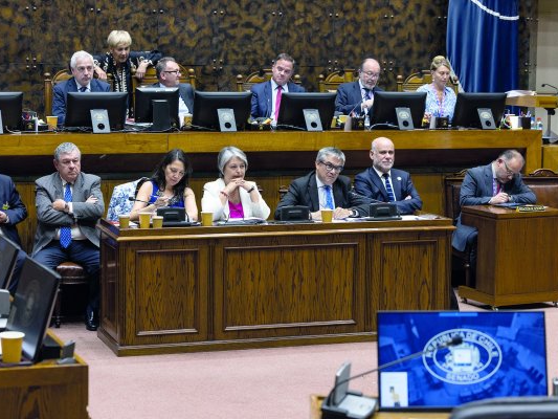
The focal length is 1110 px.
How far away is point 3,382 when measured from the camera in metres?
3.56

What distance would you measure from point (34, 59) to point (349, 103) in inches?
120

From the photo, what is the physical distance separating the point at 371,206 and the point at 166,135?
64.7 inches

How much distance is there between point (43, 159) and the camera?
7.60 metres

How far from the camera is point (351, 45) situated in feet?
37.1

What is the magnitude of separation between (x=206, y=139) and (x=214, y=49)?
3.23 metres

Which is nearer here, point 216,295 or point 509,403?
point 509,403

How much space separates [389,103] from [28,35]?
3.71 metres

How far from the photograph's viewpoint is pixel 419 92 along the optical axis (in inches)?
336

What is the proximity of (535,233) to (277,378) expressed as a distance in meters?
2.54

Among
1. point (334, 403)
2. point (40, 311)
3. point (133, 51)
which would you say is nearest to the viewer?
point (334, 403)

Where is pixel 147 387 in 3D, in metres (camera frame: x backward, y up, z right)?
(-5.80, -0.93, -0.69)

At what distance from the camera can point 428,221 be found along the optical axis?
22.8ft

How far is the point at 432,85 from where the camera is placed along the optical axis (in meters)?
9.43

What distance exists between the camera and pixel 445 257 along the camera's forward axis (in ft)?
22.9

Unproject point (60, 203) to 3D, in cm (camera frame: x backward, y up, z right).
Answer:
(-707, 4, -140)

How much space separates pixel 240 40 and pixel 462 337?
791 cm

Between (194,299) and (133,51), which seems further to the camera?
(133,51)

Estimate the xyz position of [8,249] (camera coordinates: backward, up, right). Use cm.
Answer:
(-463, -17, -113)

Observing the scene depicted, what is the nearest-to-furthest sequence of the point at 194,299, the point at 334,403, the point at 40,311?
the point at 334,403 → the point at 40,311 → the point at 194,299

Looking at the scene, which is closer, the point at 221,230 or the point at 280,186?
the point at 221,230

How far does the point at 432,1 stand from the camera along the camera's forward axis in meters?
11.6

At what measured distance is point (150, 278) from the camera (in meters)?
6.39
